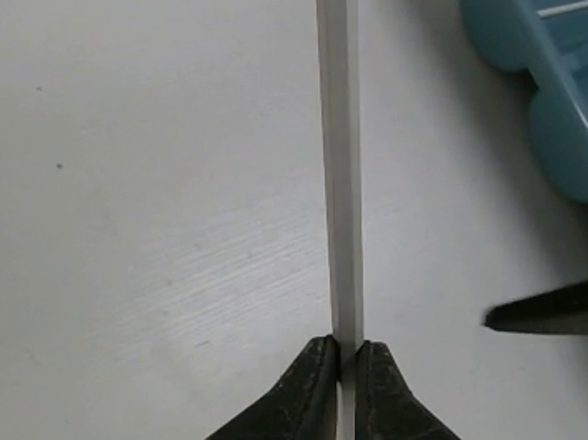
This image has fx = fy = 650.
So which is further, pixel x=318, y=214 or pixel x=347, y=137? Farther: pixel x=318, y=214
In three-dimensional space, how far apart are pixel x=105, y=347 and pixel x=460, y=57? 361 mm
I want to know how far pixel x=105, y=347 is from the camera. Roughly 399 mm.
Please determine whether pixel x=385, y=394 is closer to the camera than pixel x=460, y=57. Yep
